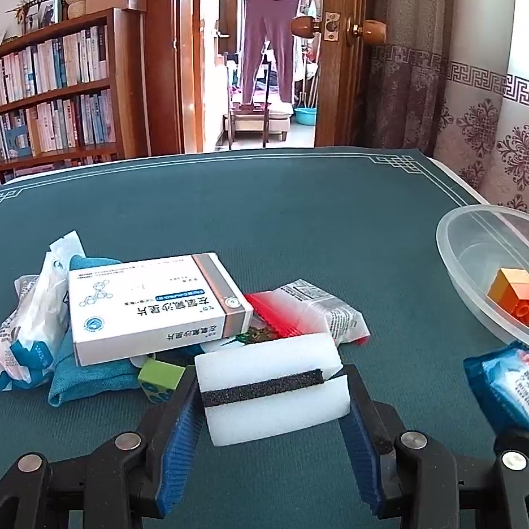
Question: With the gripper opened to 1 cm, will the sponge at x=276, y=386 fit between the fingers? Yes or no?
Answer: no

Question: How far away does the white medicine box at x=141, y=308 sit from the point where this was shot (centimetres)? Just the number.
Answer: 17.9

